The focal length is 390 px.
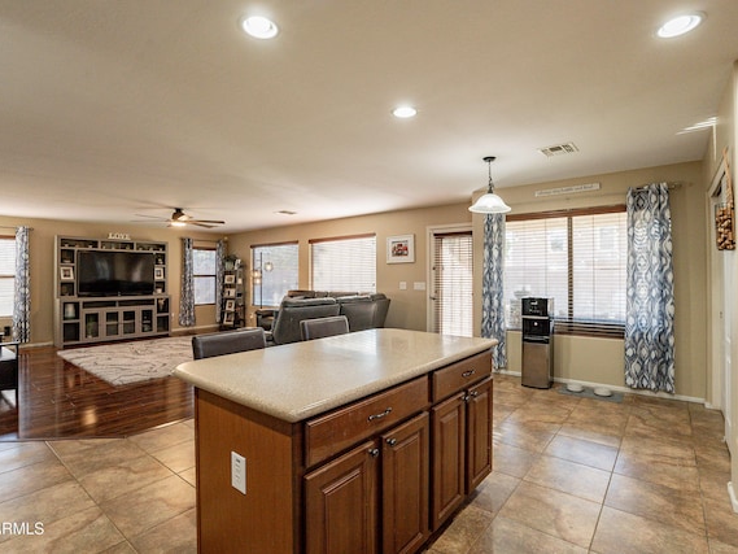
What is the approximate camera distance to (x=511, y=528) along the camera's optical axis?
6.79ft

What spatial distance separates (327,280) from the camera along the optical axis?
8016 mm

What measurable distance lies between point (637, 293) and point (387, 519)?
3.95 m

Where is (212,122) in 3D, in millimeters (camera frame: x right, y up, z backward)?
(-1205, 1184, -2957)

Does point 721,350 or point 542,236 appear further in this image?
point 542,236

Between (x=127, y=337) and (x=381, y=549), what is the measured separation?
324 inches

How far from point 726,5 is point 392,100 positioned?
5.54 ft

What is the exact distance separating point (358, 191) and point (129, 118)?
117 inches

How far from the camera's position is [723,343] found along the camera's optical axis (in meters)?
3.45

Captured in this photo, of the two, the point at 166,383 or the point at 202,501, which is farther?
the point at 166,383

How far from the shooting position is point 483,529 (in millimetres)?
2060

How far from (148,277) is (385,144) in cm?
730

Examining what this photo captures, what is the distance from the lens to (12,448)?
2934mm

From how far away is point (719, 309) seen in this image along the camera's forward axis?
361 cm

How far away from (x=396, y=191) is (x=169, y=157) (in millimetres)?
2817

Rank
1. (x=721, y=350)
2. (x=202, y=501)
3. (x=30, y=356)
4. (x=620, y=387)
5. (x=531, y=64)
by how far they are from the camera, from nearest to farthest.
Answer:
1. (x=202, y=501)
2. (x=531, y=64)
3. (x=721, y=350)
4. (x=620, y=387)
5. (x=30, y=356)

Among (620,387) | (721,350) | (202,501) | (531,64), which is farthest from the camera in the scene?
(620,387)

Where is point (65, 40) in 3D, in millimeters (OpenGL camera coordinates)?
(-1513, 1176, -1914)

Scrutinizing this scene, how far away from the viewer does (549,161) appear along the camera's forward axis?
4036 millimetres

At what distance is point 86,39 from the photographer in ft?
6.26

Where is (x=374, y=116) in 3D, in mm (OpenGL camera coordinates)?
(38, 1199, -2883)

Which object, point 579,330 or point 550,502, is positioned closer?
point 550,502

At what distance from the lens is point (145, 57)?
6.78 feet
